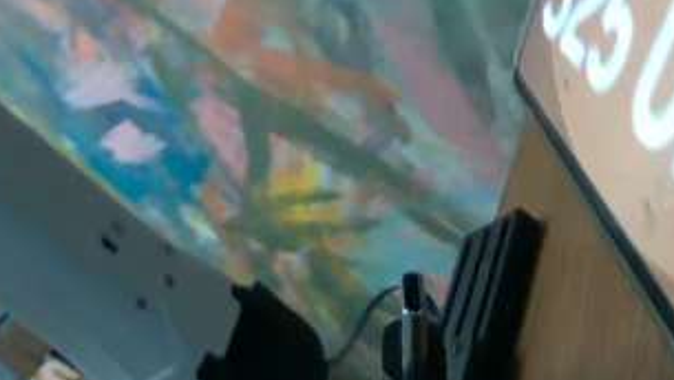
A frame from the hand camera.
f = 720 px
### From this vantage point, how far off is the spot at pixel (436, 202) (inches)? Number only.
43.4

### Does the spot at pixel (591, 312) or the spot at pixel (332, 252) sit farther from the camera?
spot at pixel (332, 252)

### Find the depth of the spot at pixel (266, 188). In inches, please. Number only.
49.7

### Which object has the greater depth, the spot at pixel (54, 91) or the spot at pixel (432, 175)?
spot at pixel (54, 91)

